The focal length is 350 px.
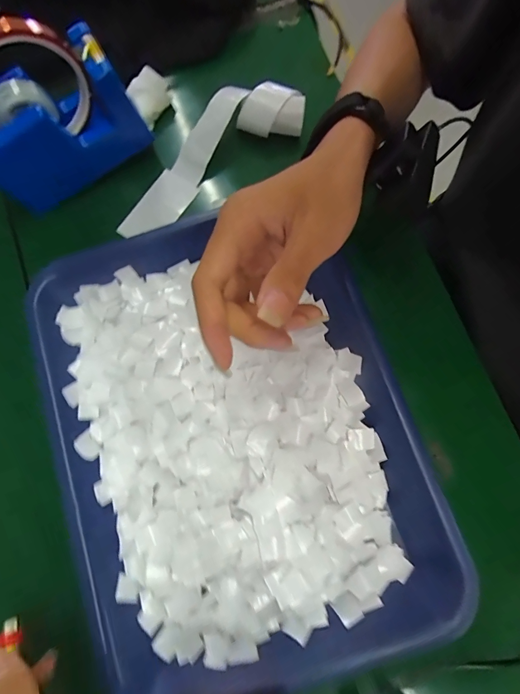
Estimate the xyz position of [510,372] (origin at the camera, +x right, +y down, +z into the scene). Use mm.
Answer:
(196, 21, 283)

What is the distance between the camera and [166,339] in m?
0.286

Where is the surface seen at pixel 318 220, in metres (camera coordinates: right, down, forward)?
(0.030, -0.065, 0.185)

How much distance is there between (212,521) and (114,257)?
0.723ft

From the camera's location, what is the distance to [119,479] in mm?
256

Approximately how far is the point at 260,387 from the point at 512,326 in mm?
206

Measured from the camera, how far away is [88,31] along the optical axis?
9.98 inches

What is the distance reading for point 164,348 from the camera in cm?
28.2

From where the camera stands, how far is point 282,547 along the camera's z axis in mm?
244

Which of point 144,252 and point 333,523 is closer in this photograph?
point 333,523

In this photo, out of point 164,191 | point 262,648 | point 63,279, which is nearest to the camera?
point 262,648

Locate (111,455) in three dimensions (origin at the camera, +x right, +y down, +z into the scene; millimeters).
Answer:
(-113, 83, 259)

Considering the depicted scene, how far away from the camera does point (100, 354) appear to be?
27.9 centimetres

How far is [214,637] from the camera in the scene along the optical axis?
24.3 centimetres

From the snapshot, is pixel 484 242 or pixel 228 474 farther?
pixel 484 242

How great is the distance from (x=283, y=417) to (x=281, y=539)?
0.084 meters

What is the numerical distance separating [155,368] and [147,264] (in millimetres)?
91

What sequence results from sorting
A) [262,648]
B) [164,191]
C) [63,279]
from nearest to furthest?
[262,648], [63,279], [164,191]

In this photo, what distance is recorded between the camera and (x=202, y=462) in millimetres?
253

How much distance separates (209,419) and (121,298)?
0.420ft

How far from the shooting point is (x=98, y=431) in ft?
0.867

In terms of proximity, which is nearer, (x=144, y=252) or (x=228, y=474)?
(x=228, y=474)
